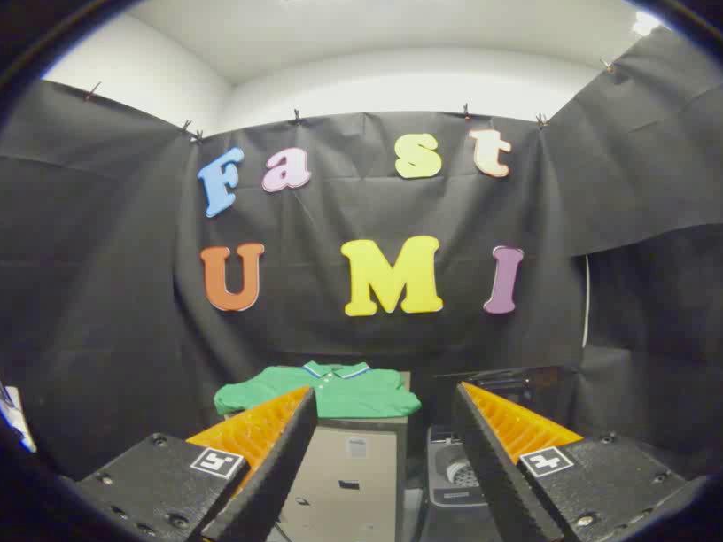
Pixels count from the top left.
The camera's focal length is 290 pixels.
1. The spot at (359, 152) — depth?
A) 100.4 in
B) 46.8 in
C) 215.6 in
B
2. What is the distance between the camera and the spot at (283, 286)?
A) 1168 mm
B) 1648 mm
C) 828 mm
A
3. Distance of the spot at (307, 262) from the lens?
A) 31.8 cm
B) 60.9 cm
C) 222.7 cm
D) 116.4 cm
D
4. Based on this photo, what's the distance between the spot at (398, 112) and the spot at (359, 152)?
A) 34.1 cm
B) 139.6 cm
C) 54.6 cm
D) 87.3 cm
A
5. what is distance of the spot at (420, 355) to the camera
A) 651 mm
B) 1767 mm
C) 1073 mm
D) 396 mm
C
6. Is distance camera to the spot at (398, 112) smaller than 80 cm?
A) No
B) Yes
A
